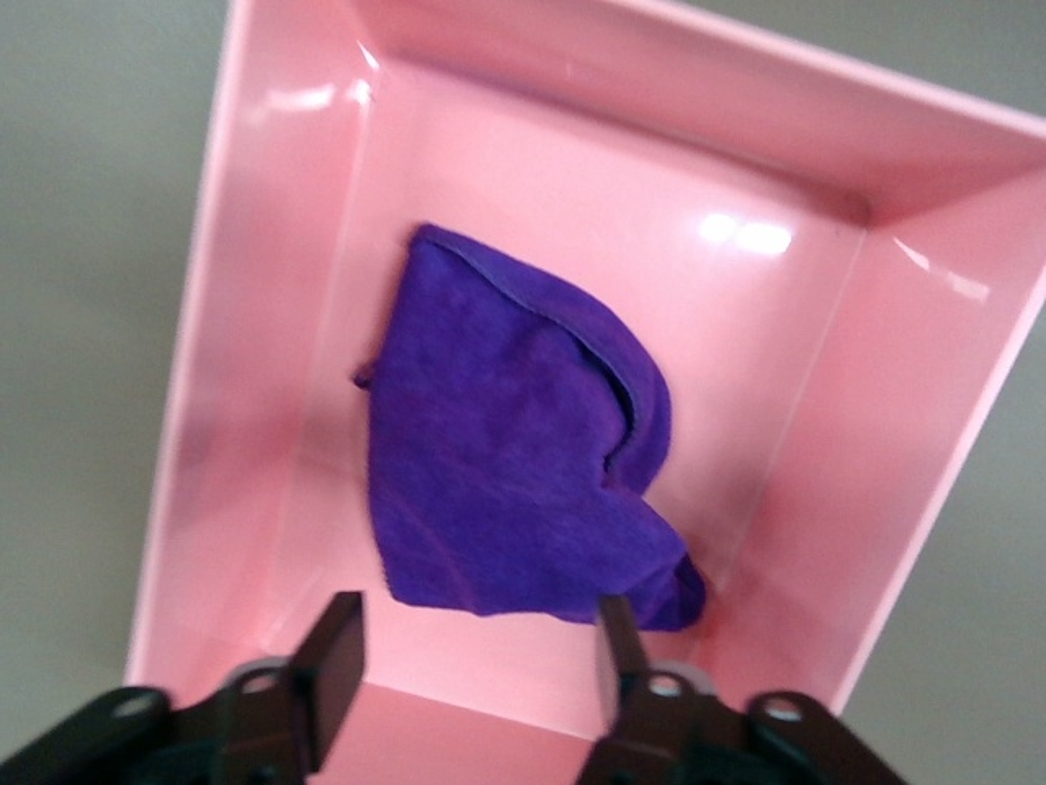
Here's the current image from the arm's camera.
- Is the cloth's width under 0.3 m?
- yes
